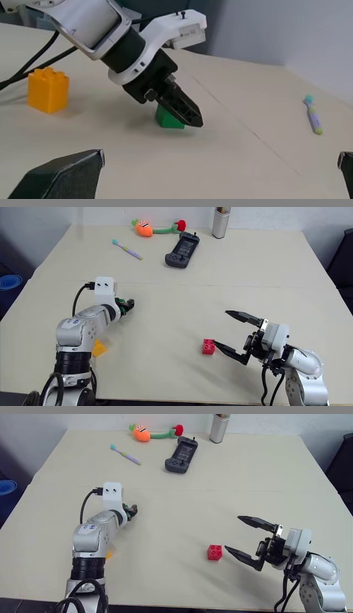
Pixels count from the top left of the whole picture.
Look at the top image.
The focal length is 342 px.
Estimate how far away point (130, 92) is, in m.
0.376
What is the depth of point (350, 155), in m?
0.095
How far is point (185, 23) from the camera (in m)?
0.356
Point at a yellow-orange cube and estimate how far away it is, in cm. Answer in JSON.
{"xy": [48, 89], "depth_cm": 35.2}
